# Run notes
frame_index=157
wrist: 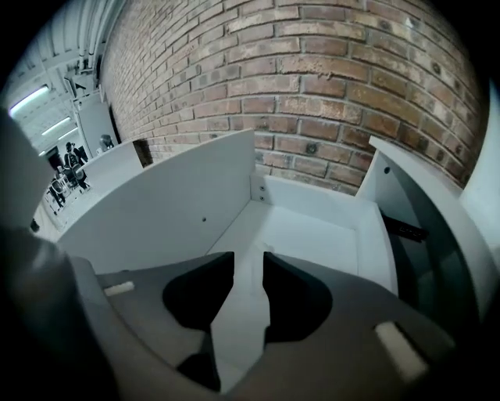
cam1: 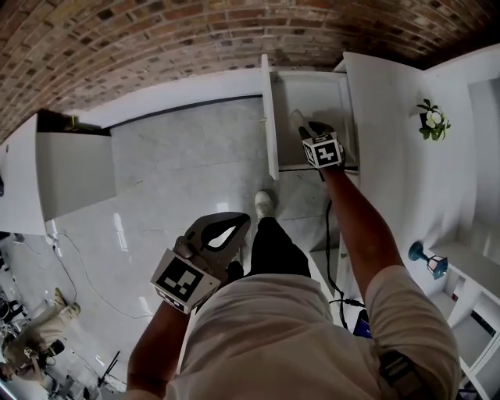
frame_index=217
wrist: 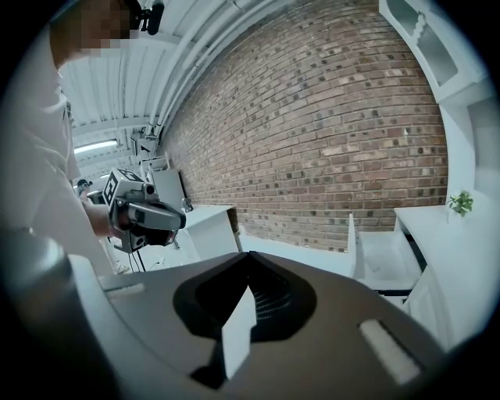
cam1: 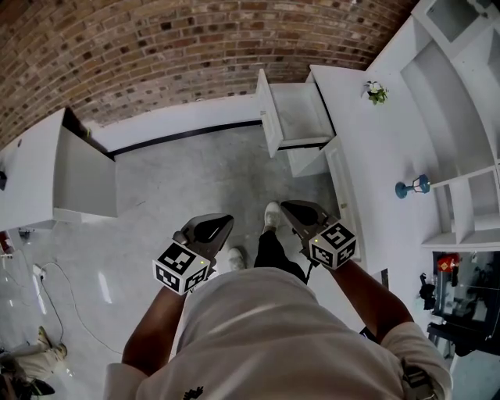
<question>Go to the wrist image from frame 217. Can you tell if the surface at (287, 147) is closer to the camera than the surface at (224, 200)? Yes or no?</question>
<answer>yes</answer>
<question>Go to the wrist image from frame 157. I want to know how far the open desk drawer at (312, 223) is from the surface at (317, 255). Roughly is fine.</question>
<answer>approx. 81 mm</answer>
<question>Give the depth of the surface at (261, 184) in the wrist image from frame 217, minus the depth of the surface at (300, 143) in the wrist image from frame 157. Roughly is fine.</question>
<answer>700 mm</answer>
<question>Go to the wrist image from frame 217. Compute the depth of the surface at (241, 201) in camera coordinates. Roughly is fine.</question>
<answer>approx. 1270 mm</answer>
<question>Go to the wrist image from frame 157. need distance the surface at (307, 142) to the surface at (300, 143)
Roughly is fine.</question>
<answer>approx. 22 mm</answer>
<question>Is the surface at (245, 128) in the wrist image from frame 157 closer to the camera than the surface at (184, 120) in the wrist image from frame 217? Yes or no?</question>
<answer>yes</answer>
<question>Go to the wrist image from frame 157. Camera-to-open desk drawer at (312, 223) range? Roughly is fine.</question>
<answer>approx. 259 mm</answer>
